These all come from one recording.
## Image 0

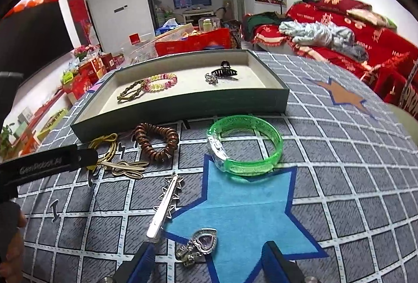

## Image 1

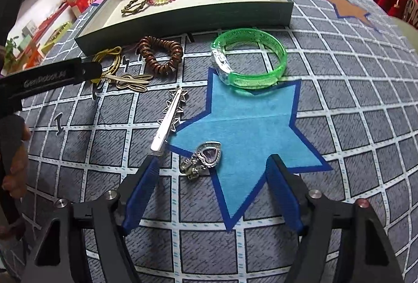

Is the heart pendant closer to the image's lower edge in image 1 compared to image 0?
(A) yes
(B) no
(B)
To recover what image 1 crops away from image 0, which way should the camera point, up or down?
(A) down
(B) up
(B)
